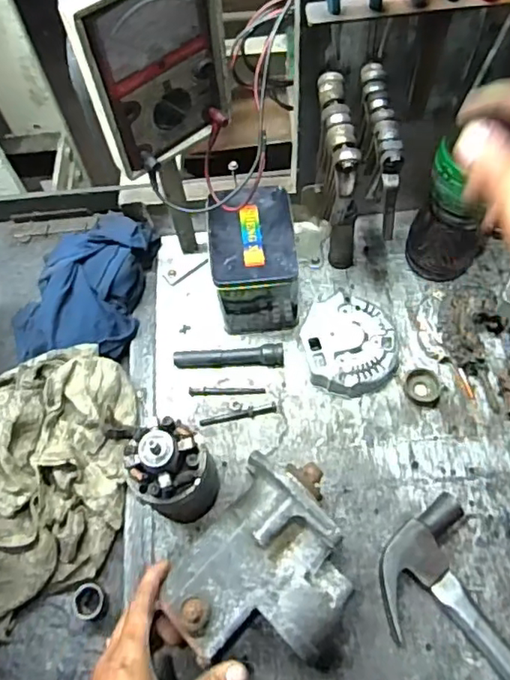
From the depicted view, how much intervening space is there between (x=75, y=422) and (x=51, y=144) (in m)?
0.823

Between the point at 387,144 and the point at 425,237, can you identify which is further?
the point at 425,237

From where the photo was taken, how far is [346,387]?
66.2cm

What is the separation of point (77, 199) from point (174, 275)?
0.197 m

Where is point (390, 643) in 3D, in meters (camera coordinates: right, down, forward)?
(0.124, 0.274, 0.587)

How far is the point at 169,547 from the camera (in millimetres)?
632

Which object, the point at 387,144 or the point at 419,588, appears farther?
the point at 419,588

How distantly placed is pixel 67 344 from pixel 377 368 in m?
0.370

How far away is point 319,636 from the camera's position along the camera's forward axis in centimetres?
52.8

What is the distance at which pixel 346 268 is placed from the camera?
0.745 metres

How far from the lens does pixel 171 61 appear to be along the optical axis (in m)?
0.453

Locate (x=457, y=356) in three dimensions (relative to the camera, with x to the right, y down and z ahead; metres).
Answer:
(0.226, 0.014, 0.666)

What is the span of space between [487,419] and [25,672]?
534mm

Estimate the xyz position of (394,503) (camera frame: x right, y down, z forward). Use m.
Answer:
(0.144, 0.164, 0.635)

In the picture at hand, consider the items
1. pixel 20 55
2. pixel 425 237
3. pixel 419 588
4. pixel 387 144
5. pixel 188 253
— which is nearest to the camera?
pixel 387 144

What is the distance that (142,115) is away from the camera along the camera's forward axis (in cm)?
47.5

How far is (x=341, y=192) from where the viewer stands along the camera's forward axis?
52.1cm

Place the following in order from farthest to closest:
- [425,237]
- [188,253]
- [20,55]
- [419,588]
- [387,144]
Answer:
[20,55], [188,253], [425,237], [419,588], [387,144]

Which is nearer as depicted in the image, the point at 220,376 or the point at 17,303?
the point at 220,376

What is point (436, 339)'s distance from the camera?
68.4 centimetres

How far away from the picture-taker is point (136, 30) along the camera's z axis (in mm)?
416

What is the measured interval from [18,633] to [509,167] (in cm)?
62.5

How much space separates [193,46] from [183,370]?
0.372 m
